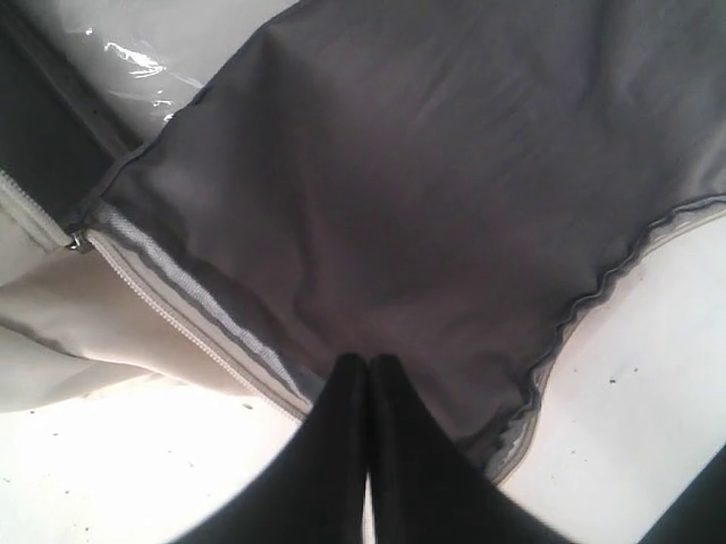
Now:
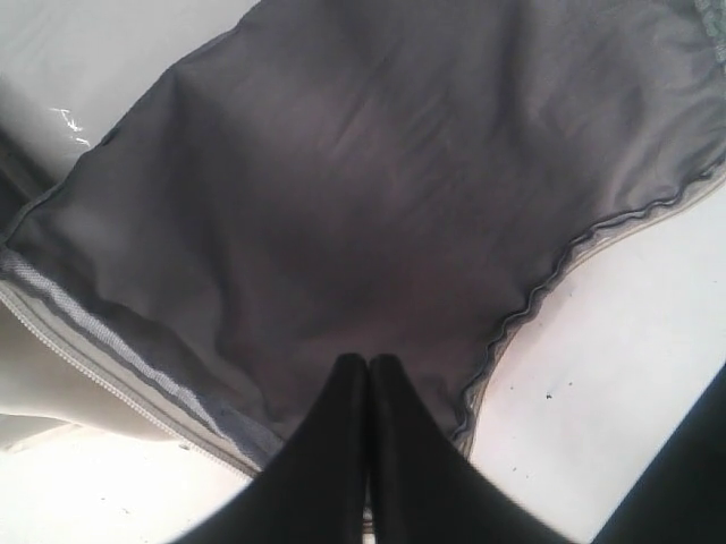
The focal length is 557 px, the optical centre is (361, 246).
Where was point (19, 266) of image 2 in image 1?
[116, 219]
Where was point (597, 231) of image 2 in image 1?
[678, 215]
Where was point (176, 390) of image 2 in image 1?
[259, 349]
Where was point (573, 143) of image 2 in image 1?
[662, 120]
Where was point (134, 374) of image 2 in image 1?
[221, 331]
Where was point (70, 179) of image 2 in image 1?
[162, 137]
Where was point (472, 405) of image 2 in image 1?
[538, 384]
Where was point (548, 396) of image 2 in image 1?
[612, 380]
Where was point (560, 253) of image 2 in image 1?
[637, 235]
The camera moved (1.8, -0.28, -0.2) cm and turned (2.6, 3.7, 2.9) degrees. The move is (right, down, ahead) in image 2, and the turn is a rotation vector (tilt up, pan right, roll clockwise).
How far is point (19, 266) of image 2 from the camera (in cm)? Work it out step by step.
In image 1: (116, 219)
Lens distortion: small
Corrected for the turn = (116, 219) rotated by (-2.6, -3.7, -2.9) degrees = (71, 258)
Shift in x = 71 - 19 = 52 px
Pixels from centre = 71 - 361 = -290 px
Depth = (focal length * move right - pixels from centre * move ahead) / shift = (557 * 1.8 - (-290) * (-0.2)) / 52 = (1002.6 - 58) / 52 = 944.6 / 52 = 18.2 cm
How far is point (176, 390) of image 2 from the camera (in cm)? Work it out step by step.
In image 1: (259, 349)
Lens distortion: small
Corrected for the turn = (259, 349) rotated by (-2.6, -3.7, -2.9) degrees = (226, 383)
Shift in x = 226 - 176 = 50 px
Pixels from centre = 226 - 361 = -135 px
Depth = (focal length * move right - pixels from centre * move ahead) / shift = (557 * 1.8 - (-135) * (-0.2)) / 50 = (1002.6 - 27) / 50 = 975.6 / 50 = 19.5 cm
